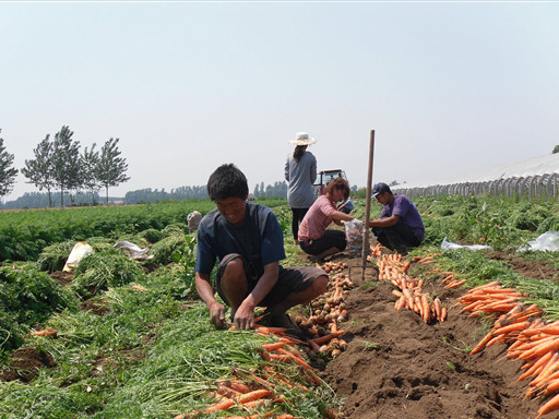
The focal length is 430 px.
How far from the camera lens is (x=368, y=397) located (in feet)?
9.10

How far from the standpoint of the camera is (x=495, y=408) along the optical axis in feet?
8.58

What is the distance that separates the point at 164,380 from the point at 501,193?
70.7ft

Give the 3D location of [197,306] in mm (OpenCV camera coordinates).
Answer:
(-866, 1014, 4494)

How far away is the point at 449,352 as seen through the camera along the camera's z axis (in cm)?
338

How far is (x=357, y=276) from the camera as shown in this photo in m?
5.90

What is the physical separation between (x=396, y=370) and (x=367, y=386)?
0.26 metres

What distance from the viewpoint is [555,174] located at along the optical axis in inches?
666

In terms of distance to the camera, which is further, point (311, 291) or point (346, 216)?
point (346, 216)

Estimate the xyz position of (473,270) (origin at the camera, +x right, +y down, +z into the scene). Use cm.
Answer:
(218, 68, 497)

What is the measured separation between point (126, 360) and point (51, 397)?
809 millimetres

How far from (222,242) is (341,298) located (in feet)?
6.01

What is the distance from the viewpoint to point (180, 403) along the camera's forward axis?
7.45ft

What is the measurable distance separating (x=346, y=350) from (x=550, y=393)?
1.46 metres

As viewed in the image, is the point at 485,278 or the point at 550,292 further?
the point at 485,278

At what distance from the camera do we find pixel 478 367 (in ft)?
10.6

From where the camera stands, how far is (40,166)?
61.2 metres

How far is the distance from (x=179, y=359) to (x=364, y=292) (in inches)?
118

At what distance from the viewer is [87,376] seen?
3246mm

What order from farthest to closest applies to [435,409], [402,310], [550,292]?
1. [402,310]
2. [550,292]
3. [435,409]

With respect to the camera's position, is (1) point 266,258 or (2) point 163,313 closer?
(1) point 266,258

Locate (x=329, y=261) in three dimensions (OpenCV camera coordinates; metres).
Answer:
(0.84, 0.89, 7.43)

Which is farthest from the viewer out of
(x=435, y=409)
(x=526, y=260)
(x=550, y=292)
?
(x=526, y=260)
